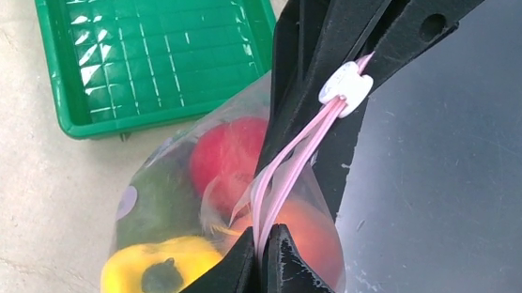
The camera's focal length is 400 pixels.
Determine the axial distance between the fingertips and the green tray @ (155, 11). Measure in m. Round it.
Approximately 0.39m.
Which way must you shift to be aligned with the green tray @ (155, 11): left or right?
Left.
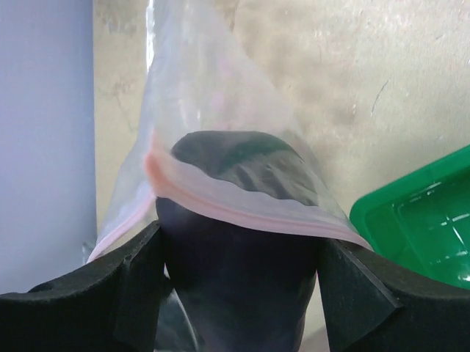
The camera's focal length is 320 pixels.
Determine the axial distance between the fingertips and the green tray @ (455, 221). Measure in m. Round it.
Approximately 0.06m.
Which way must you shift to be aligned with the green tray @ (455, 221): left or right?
Right.
